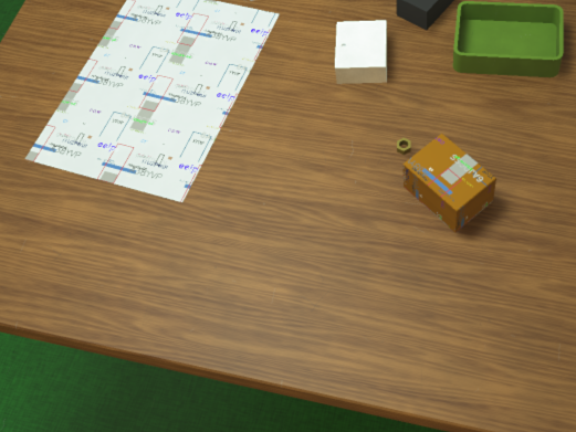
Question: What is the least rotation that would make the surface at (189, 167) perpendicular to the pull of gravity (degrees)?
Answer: Roughly 0°

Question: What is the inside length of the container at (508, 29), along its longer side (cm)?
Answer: Roughly 12 centimeters

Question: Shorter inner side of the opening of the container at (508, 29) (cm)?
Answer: Roughly 8 centimeters

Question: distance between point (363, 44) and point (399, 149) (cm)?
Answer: Roughly 15 centimeters

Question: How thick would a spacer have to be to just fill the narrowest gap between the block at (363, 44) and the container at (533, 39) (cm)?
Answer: Roughly 8 centimeters

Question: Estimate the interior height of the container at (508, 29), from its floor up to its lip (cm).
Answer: Roughly 3 centimeters

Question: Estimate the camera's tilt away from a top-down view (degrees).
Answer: Roughly 31°

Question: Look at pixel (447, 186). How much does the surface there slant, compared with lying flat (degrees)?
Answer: Roughly 0°

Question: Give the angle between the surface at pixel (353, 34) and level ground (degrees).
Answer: Roughly 0°

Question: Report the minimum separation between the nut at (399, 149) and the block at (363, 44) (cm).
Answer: Roughly 9 centimeters

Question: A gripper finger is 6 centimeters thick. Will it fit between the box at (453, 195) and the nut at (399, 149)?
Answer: No

